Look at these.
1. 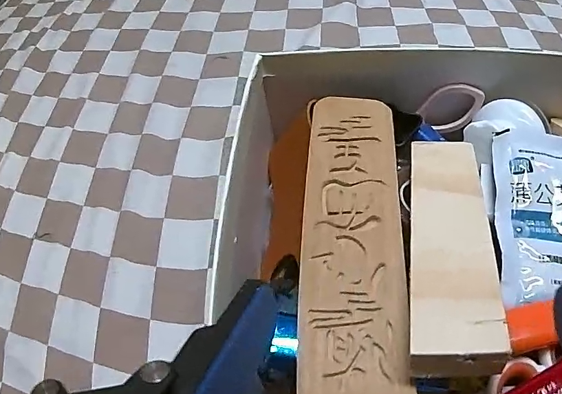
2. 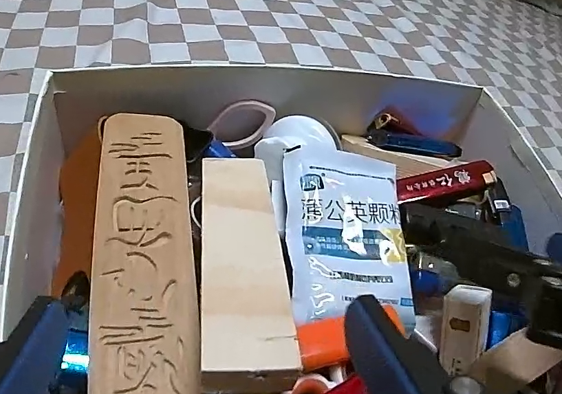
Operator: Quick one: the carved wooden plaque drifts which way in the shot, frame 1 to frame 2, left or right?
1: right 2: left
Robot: 2
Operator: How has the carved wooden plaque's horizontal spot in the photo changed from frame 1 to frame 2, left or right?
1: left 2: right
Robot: 1
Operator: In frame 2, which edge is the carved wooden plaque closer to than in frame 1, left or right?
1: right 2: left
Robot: 2
